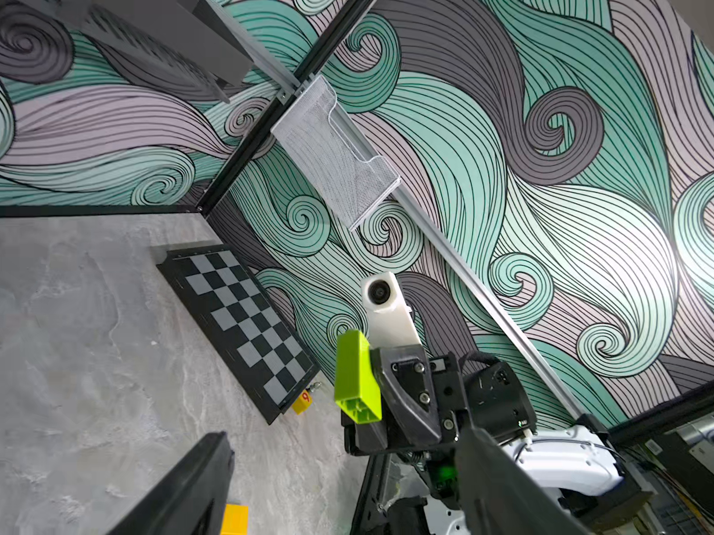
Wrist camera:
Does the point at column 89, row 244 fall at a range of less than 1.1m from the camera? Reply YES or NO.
YES

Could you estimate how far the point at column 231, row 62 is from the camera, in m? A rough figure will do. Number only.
0.35

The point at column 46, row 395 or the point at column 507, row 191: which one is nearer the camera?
point at column 46, row 395

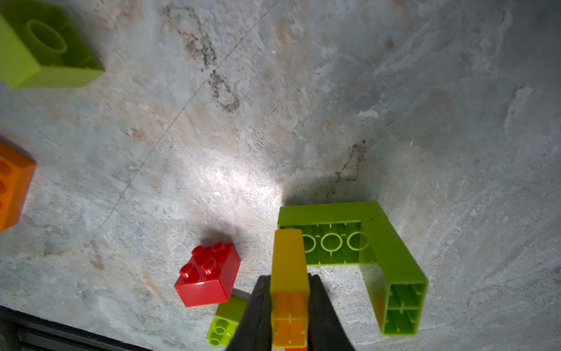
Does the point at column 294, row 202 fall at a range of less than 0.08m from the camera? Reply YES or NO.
NO

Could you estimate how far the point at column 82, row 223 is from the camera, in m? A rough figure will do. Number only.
0.15

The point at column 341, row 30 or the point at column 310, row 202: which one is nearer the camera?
point at column 341, row 30

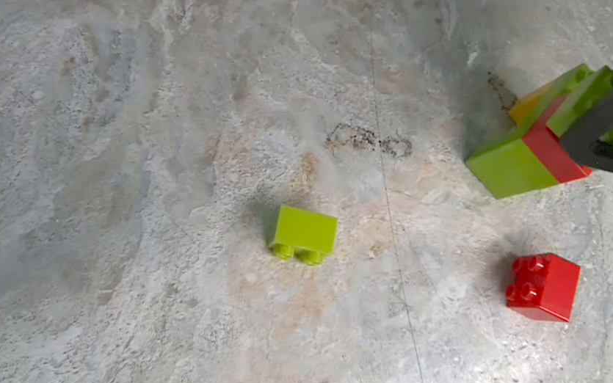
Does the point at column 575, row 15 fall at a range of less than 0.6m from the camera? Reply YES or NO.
YES

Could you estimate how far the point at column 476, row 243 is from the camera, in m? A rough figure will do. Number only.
0.31

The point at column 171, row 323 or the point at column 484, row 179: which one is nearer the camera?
point at column 171, row 323

